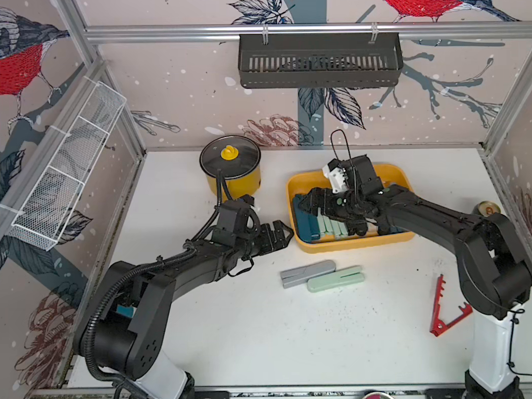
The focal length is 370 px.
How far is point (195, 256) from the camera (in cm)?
62.2
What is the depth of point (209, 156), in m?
1.064
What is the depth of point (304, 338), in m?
0.847
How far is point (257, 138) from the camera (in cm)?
125.6
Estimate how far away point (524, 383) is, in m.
0.653
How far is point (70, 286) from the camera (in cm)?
91.5
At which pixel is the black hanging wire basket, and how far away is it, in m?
(290, 60), 1.082 m
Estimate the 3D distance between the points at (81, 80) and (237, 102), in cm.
42.2
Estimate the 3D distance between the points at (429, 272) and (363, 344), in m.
0.256
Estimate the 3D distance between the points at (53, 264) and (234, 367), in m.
0.484
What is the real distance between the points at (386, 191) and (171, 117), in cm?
76.9
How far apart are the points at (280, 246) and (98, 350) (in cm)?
44.0
